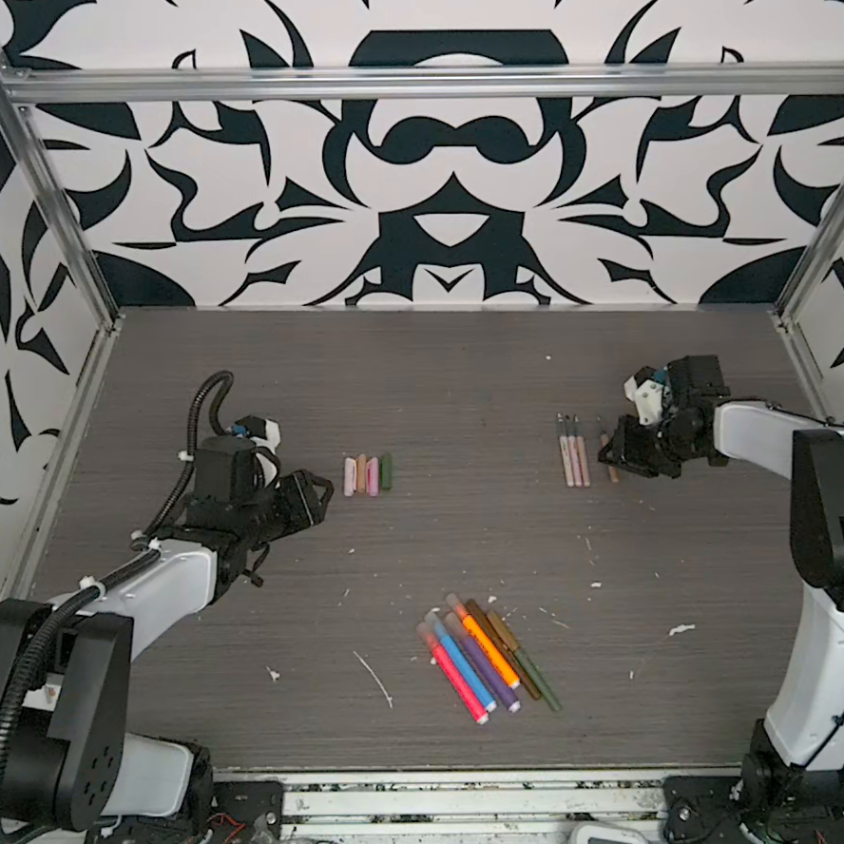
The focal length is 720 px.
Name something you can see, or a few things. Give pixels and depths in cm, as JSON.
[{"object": "green pen beige body", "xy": [565, 444], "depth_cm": 104.6}]
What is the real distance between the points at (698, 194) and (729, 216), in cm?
7.2
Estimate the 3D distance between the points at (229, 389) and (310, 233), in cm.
46.0
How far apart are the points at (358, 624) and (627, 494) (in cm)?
41.5
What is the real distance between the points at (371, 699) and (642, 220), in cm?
81.4
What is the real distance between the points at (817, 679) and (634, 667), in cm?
27.5
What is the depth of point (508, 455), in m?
1.039
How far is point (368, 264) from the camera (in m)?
1.202
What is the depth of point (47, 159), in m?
1.041
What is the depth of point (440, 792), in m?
0.780
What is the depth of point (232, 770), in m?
0.788
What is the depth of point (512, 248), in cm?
117.8
